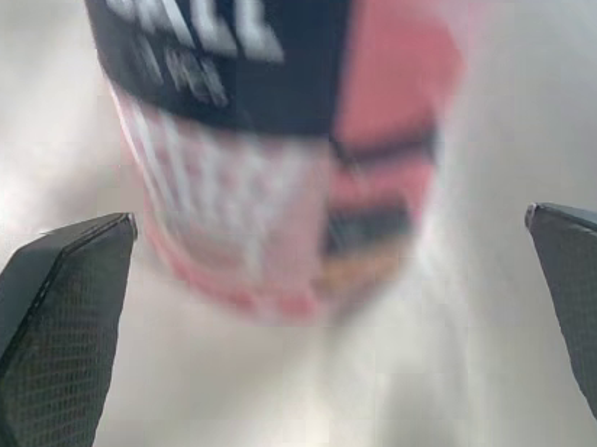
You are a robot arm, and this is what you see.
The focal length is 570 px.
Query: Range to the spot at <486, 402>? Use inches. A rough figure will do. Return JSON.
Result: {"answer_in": 4}
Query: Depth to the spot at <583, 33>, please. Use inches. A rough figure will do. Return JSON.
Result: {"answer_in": 8}
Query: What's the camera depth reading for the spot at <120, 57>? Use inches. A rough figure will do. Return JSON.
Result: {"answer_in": 3}
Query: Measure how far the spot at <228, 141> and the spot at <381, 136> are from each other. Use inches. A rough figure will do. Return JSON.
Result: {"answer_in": 1}
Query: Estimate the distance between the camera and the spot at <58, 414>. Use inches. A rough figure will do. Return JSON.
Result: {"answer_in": 3}
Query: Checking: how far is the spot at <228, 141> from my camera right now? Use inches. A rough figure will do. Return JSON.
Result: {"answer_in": 3}
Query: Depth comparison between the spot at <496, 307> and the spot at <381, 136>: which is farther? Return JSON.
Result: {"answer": "spot at <496, 307>"}
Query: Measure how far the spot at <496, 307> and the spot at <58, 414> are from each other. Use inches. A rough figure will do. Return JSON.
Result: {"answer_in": 4}
